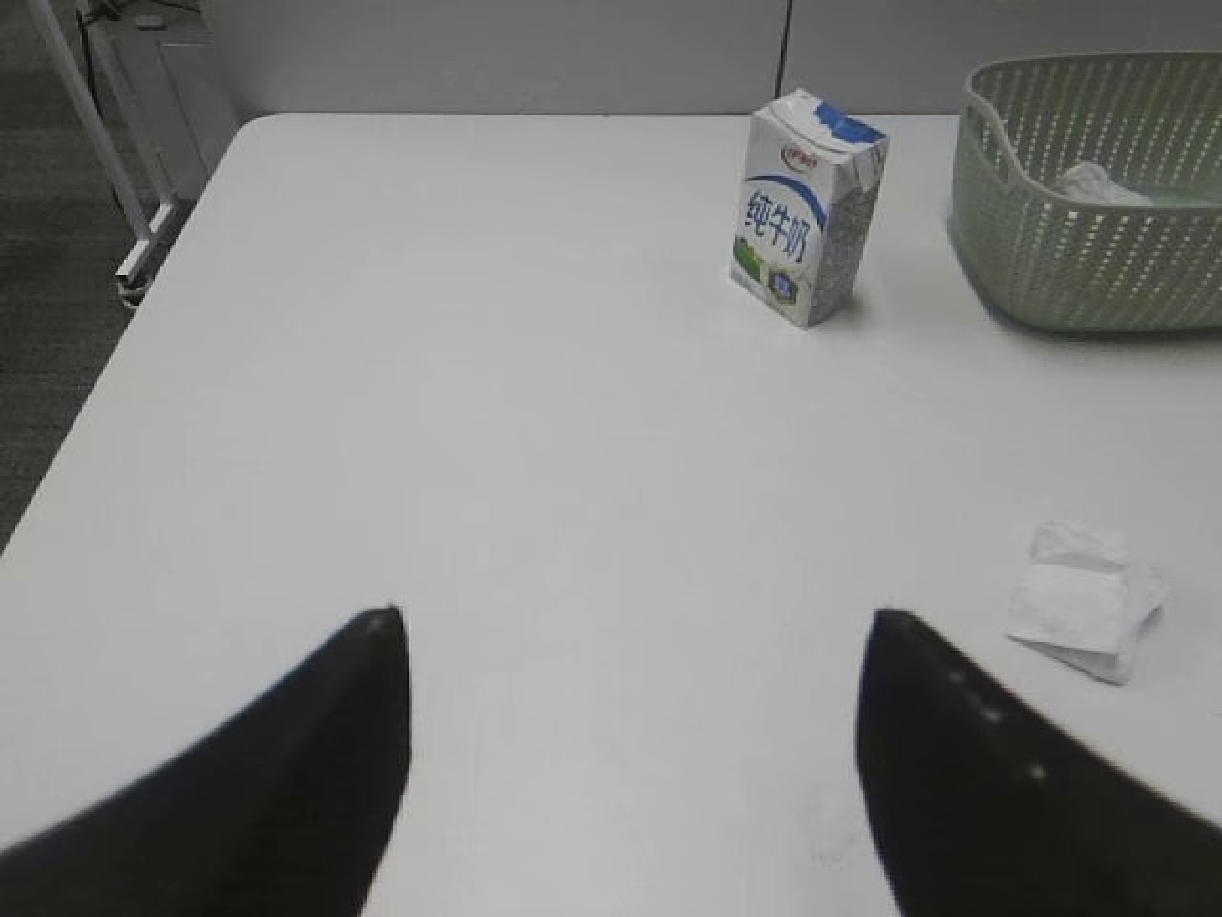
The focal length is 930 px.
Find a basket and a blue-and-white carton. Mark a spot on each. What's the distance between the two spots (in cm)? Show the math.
Basket: at (1062, 262), depth ≈ 46.9 cm
Blue-and-white carton: at (812, 172), depth ≈ 46.5 cm
Offset across the image ≈ 13.2 cm
Depth offset = 46.9 − 46.5 = 0.4 cm
Total distance = √(offset across the image² + depth offset²) = √(13.2² + 0.4²) = 13.2 cm
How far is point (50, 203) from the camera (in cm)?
177.5
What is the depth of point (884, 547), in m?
0.422
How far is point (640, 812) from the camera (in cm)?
34.4
